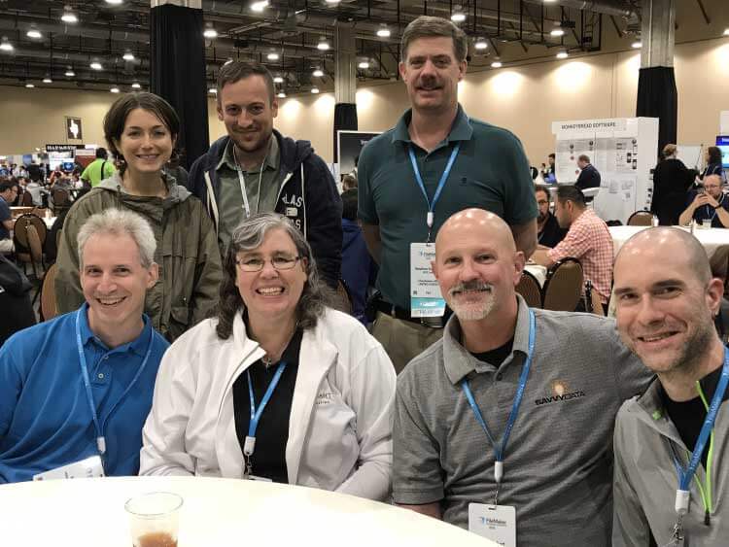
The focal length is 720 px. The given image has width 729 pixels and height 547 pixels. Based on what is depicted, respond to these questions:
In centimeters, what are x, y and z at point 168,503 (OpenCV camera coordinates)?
(-34, 40, 126)

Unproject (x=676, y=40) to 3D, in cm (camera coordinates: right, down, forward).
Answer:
(684, -511, 1586)

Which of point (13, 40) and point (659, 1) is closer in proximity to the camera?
point (659, 1)

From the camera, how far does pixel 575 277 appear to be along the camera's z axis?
16.2 ft

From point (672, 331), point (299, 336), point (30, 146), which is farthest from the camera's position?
point (30, 146)

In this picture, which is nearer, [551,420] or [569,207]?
[551,420]

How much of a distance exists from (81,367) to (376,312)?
113 cm

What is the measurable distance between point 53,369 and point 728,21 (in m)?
16.3

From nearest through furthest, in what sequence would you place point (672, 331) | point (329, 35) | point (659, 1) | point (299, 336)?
point (672, 331) → point (299, 336) → point (659, 1) → point (329, 35)

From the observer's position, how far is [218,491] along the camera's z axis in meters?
1.59

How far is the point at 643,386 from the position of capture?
1.80 meters

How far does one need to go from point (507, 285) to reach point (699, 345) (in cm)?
49

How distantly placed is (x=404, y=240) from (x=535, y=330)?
792mm

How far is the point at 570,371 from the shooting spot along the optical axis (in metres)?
1.80

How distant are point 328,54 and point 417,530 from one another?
21.2 metres

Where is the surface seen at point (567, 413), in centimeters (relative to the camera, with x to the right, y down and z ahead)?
(50, 35, 179)

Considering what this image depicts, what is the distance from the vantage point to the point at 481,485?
1840mm

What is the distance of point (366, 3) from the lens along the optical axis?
1562cm

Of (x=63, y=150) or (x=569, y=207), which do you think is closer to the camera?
(x=569, y=207)

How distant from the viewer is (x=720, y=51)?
50.0 ft

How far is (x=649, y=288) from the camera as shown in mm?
1589

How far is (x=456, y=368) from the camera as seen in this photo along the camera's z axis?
182 cm

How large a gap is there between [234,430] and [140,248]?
0.64 m
